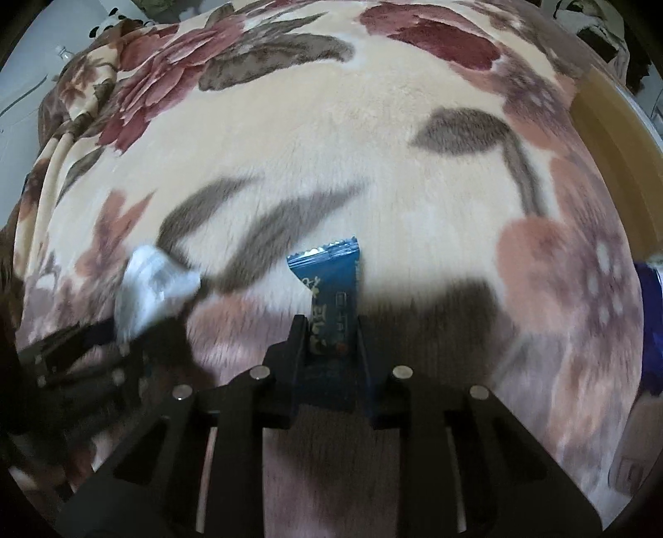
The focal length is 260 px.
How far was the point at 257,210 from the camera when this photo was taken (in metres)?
0.154

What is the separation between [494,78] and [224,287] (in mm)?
294

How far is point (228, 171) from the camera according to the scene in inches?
6.72

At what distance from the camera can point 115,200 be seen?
0.231m

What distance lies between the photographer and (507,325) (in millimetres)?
106

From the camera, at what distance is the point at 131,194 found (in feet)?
0.744

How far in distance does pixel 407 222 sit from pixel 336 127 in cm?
8.7

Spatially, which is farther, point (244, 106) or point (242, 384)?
point (244, 106)

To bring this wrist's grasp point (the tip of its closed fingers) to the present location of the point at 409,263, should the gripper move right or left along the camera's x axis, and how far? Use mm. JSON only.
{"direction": "right", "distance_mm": 43}

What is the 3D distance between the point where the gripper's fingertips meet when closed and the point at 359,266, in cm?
4.0

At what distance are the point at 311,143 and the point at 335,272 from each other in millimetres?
101

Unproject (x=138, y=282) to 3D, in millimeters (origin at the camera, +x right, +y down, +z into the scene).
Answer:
(-117, 11, 125)

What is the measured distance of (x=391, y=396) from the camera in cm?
6.8

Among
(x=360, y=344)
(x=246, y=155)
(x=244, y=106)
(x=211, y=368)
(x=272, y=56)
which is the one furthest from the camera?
(x=272, y=56)

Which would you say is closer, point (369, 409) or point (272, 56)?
point (369, 409)

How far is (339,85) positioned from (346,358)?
0.670 ft

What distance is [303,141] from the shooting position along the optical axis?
6.47 inches

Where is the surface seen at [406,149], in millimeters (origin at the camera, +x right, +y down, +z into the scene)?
(52, -75, 150)

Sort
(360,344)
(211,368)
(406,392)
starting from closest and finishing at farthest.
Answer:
(406,392) → (360,344) → (211,368)

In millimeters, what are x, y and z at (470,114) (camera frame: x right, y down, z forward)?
(108, -113, 145)

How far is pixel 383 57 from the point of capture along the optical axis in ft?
0.582

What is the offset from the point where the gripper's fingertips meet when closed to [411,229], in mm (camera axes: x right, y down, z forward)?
(46, -56, 8)

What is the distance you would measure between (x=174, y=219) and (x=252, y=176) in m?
0.075

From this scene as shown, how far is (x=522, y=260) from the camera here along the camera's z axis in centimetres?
11.2

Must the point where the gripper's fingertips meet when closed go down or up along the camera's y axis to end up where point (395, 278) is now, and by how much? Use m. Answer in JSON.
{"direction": "up", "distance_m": 0.029}

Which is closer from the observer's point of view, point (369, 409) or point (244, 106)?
point (369, 409)

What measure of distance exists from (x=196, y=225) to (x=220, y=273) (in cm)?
4.3
